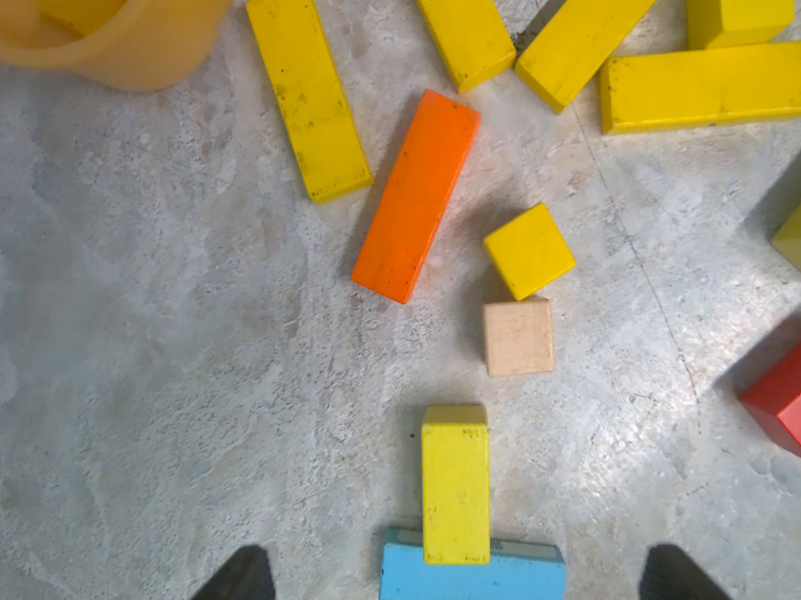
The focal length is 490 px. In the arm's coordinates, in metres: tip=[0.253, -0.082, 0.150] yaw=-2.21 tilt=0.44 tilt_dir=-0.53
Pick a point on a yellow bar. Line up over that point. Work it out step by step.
Yellow bar: at (750, 83)
Spot straight below the gripper: (472, 386)
Error right in the image ~ 0.123 m
Error up in the image ~ 0.129 m
Image right, in the arm's axes = (cos(yaw), sin(yaw)) = (cos(-2.21), sin(-2.21)) = (-0.597, -0.803)
Image up, in the arm's axes = (-sin(yaw), cos(yaw)) = (0.803, -0.597)
Move = error right * image right + error up * image up = 0.123 * (-0.597, -0.803) + 0.129 * (0.803, -0.597) = (0.030, -0.176) m
Goal = tip + move = (0.253, -0.082) + (0.030, -0.176) = (0.283, -0.258) m
Distance to move = sqrt(0.030**2 + (-0.176)**2) = 0.179 m
Already lined up (within 0.02 m)? 0.179 >= 0.02, so no
